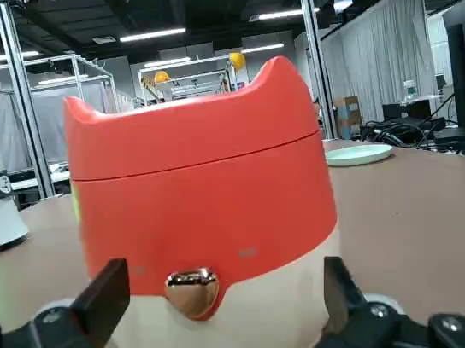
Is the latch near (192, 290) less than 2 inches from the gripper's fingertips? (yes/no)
Yes

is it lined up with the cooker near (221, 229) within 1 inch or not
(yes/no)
Yes

